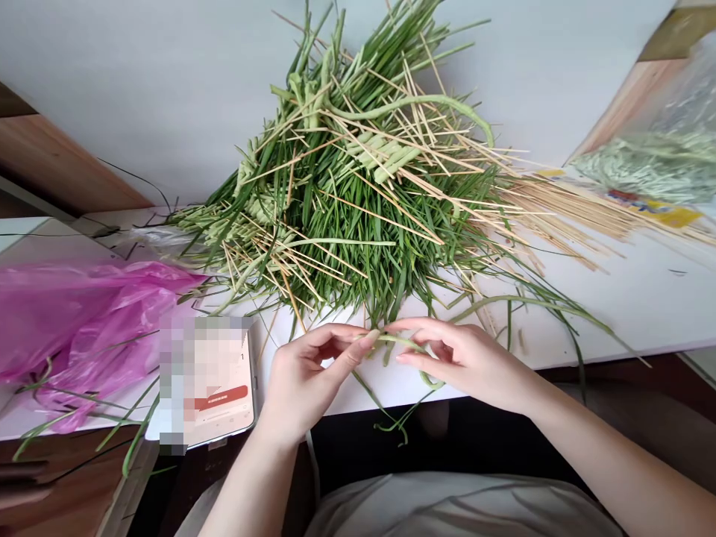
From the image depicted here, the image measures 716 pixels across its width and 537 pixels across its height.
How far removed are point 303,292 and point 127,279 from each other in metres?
0.24

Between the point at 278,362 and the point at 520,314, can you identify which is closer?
the point at 278,362

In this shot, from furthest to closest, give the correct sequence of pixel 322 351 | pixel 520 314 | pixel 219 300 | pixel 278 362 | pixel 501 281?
pixel 219 300 > pixel 501 281 > pixel 520 314 > pixel 322 351 > pixel 278 362

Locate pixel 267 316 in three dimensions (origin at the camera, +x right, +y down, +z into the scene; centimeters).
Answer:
(-12.7, 9.1, 35.9)

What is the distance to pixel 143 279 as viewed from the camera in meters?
0.40

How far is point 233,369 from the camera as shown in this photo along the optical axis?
30.0 centimetres

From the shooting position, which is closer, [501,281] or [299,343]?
[299,343]

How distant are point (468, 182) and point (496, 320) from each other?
0.28 meters

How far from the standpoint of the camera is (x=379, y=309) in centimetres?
33.5

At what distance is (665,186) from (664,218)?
0.315 feet

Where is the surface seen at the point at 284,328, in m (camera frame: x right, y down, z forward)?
(-0.100, 0.113, 0.346)

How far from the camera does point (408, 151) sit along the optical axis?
28.4 centimetres

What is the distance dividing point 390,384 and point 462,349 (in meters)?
0.13

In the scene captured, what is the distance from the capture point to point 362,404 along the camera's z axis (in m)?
0.26

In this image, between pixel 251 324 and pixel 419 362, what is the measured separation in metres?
0.25

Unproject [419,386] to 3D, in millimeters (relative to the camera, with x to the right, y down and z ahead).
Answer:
(70, 177, 256)

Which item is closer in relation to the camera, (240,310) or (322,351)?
(322,351)

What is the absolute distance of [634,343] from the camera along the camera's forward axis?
24.6 centimetres

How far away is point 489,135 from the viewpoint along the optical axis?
29.3 cm

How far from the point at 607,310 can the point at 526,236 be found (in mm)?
197

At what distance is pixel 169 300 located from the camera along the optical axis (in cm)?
36.9

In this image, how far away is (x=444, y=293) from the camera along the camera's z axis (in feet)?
1.11

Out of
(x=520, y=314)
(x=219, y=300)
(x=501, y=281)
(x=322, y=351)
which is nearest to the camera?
(x=322, y=351)
